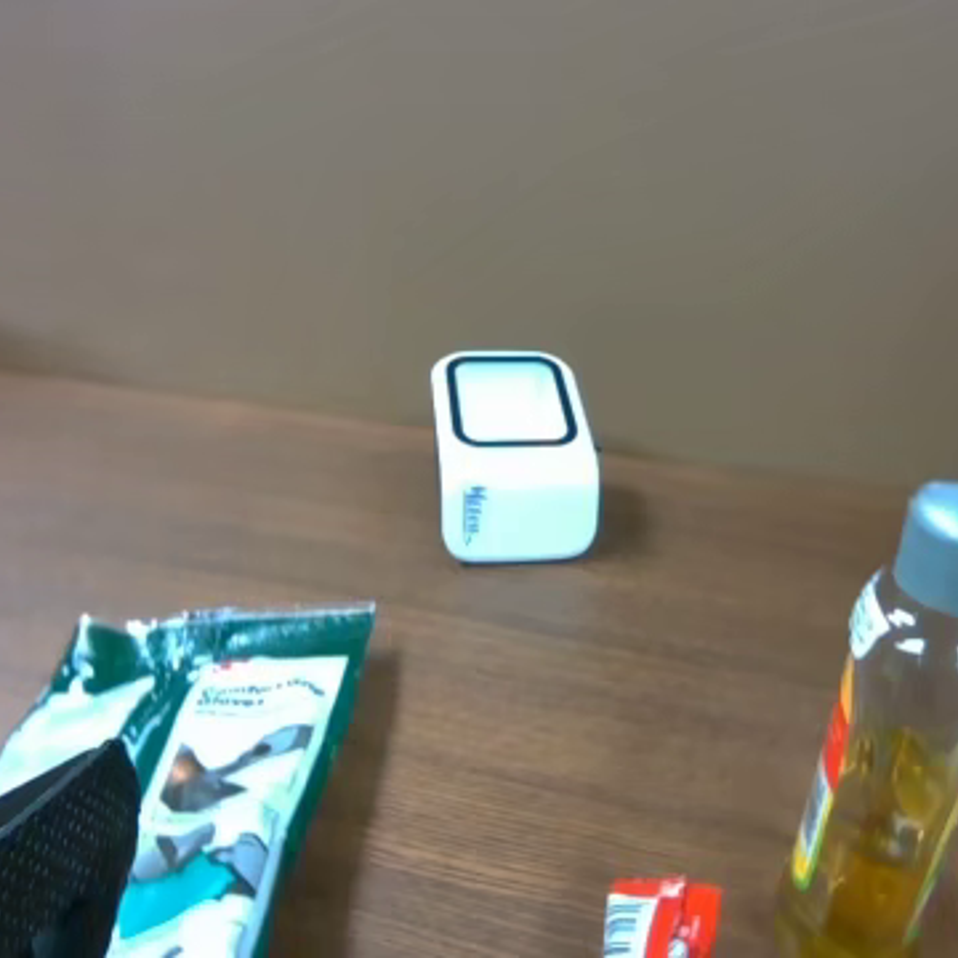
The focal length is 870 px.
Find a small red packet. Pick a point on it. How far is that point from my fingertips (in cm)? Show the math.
Where the fingertips would meet: at (551, 794), depth ~ 9.5 cm
Small red packet: at (663, 908), depth ~ 25.0 cm
Forward = object depth - fingertip depth = 25.0 - 9.5 = 15.5 cm
Right of the fingertips ~ 3.2 cm
Down from the fingertips ~ 9.1 cm
Distance = sqrt(forward**2 + right**2 + down**2) = sqrt(15.5**2 + 3.2**2 + 9.1**2) = 18.3 cm
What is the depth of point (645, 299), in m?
0.588
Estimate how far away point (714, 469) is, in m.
0.622
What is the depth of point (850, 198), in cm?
53.3
